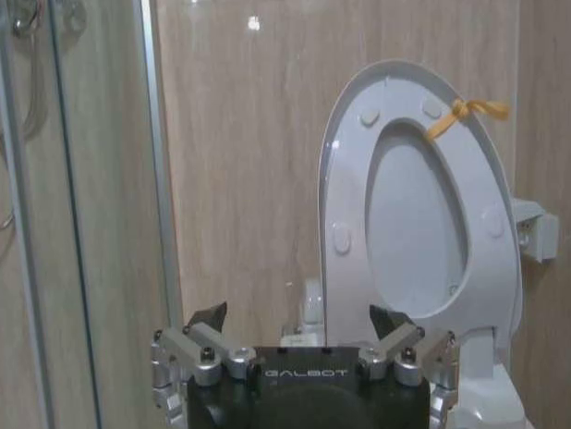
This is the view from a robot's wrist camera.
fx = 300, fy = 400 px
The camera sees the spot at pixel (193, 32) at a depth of 34.0 inches.
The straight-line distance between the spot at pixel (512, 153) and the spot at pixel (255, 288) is 33.3 inches.
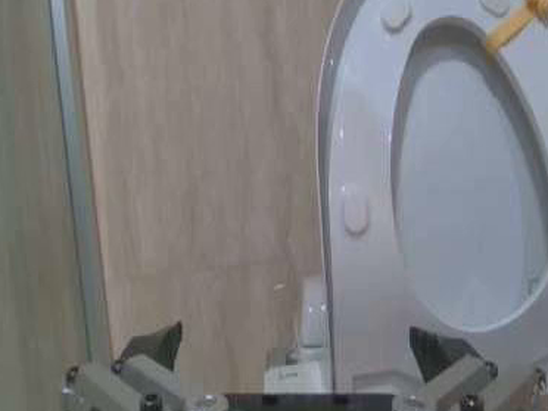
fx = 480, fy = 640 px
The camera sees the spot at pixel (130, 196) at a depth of 35.9 inches.
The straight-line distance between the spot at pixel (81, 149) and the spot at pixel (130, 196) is 4.2 inches.
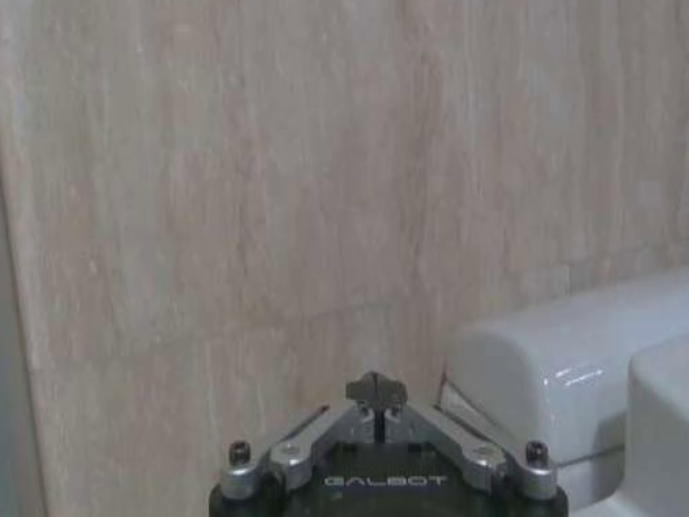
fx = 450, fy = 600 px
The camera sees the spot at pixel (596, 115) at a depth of 20.8 inches.
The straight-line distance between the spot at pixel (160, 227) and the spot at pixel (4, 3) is 6.7 inches.
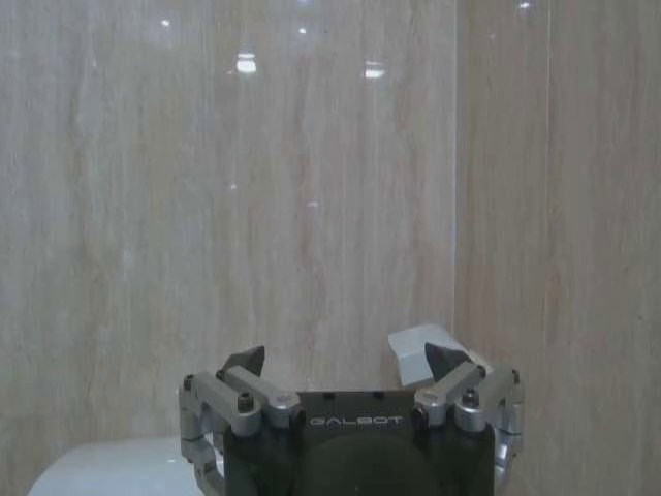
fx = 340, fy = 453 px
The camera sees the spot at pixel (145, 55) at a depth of 23.6 inches.
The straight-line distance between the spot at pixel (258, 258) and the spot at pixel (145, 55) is 13.4 inches.
